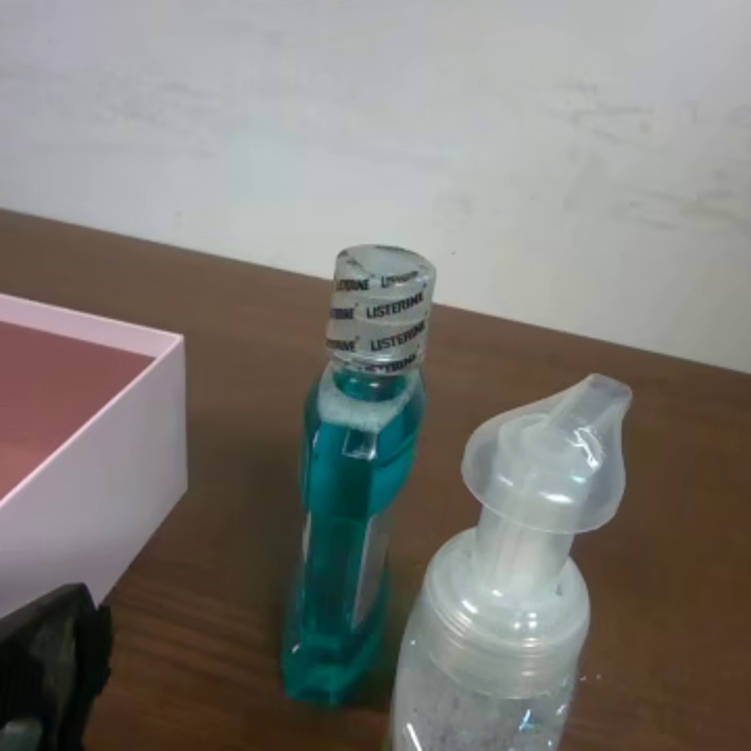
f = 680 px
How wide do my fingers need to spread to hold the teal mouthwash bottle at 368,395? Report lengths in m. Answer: That'd be about 0.032 m.
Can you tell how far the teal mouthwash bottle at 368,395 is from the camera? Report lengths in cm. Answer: I'd estimate 21.0 cm.
